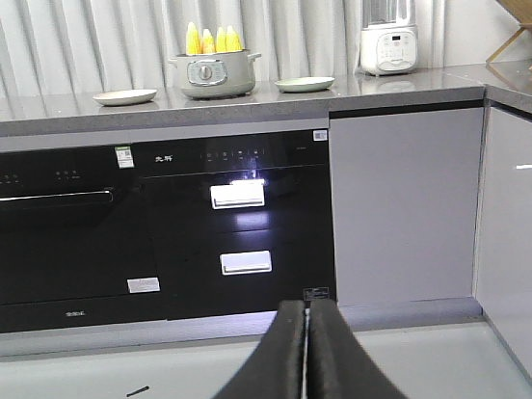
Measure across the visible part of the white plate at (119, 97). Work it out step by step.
Physical size ~ 17.5 cm
Opposite edges: (95, 100), (153, 95)
Apparent size = sqrt((153 - 95)**2 + (100 - 95)**2) = 58 px
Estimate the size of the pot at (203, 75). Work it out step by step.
Physical size ~ 23.6 cm
Opposite edges: (177, 77), (253, 72)
Apparent size = sqrt((253 - 177)**2 + (77 - 72)**2) = 76 px
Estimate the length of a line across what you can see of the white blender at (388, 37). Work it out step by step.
Physical size ~ 20.5 cm
Opposite edges: (360, 37), (416, 37)
Apparent size = 416 - 360 = 56 px
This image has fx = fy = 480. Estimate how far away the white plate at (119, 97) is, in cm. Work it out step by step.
Distance from the camera = focal length * physical size / apparent size = 480 * 17.5 / 58 = 144.8 cm
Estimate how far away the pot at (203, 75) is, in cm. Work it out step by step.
Distance from the camera = focal length * physical size / apparent size = 480 * 23.6 / 76 = 149.1 cm
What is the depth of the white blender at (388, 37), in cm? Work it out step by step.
Distance from the camera = focal length * physical size / apparent size = 480 * 20.5 / 56 = 175.7 cm
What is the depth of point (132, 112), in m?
1.40
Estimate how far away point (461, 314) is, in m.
1.76
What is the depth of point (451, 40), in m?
1.94
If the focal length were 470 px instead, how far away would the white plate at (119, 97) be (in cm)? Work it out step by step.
Distance from the camera = focal length * physical size / apparent size = 470 * 17.5 / 58 = 141.8 cm
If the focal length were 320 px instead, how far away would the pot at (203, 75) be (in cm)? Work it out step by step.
Distance from the camera = focal length * physical size / apparent size = 320 * 23.6 / 76 = 99.4 cm
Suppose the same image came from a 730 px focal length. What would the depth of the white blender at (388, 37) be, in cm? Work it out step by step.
Distance from the camera = focal length * physical size / apparent size = 730 * 20.5 / 56 = 267.2 cm
